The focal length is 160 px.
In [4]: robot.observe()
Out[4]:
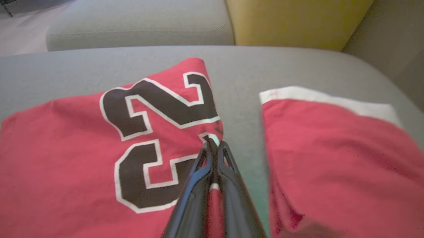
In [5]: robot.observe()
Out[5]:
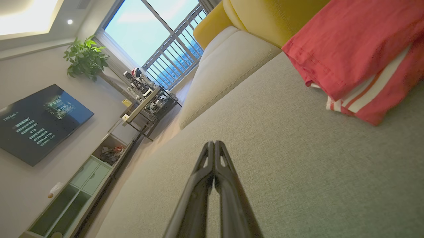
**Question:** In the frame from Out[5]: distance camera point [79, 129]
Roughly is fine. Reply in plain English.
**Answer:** About 254 cm.

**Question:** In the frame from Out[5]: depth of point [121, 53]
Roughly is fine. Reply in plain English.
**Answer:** 378 cm or so.

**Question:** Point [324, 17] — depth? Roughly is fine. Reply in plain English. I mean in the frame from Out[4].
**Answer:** It's roughly 38 cm from the lens.

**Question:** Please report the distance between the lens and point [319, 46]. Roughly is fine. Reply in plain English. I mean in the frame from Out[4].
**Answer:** That's 44 cm.

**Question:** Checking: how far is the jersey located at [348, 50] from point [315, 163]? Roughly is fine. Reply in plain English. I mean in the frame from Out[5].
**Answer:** Roughly 13 cm in a straight line.

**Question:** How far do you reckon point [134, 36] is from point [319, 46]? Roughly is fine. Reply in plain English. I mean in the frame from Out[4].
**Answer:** Roughly 51 cm in a straight line.

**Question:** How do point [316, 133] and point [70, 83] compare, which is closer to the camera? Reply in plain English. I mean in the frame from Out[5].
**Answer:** That's point [316, 133].

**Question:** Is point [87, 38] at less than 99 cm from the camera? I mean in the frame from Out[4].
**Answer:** Yes

